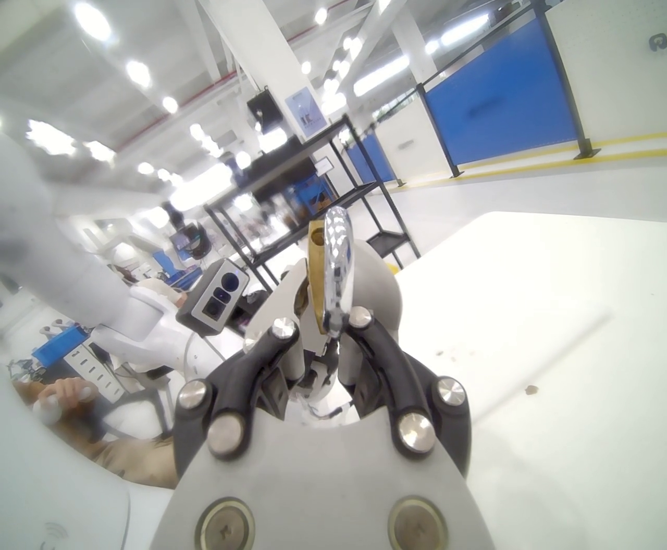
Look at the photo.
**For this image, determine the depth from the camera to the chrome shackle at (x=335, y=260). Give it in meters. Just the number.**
0.085

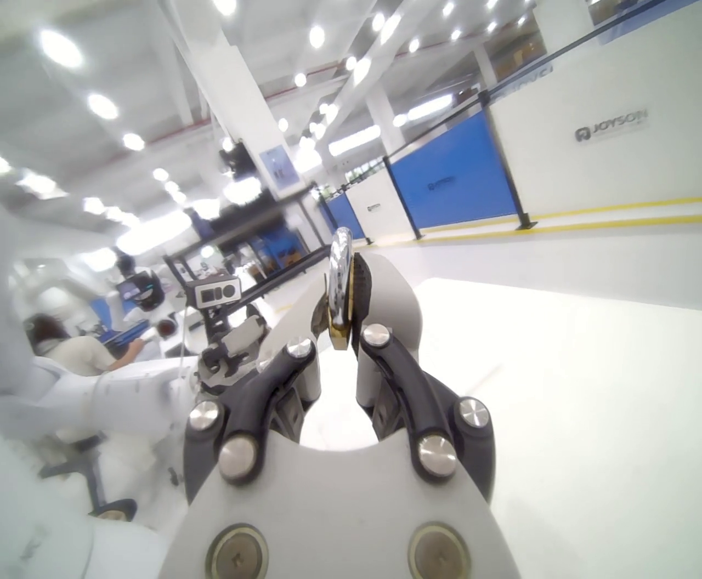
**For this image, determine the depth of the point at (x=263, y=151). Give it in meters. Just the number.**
4.047

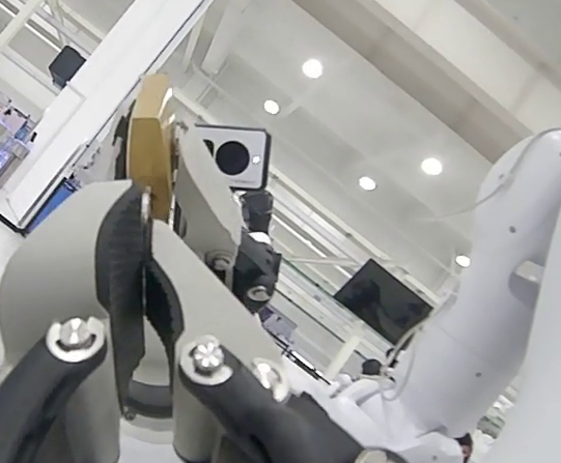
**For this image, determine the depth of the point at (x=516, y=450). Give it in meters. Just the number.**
0.251

